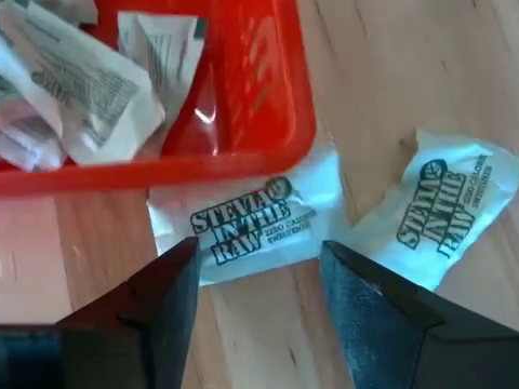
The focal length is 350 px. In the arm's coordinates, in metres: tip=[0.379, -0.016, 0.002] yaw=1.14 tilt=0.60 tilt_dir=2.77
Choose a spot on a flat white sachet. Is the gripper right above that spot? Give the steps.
Flat white sachet: at (248, 217)
Where the gripper would land: (266, 259)
Gap right in the image ≈ -0.005 m
Gap up in the image ≈ 0.012 m
Image right, in the arm's axes = (cos(yaw), sin(yaw)) = (cos(1.14), sin(1.14)) = (0.418, 0.909)
Image up, in the arm's axes = (-sin(yaw), cos(yaw)) = (-0.909, 0.418)
Move = gap right × image right + gap up × image up = -0.005 × (0.418, 0.909) + 0.012 × (-0.909, 0.418) = (-0.013, 0.000) m
Target = tip + move = (0.379, -0.016) + (-0.013, 0.000) = (0.366, -0.016) m
Distance to move = √((-0.013)² + 0.000²) = 0.013 m
Lined up (within 0.02 m)? 0.013 < 0.02, so yes
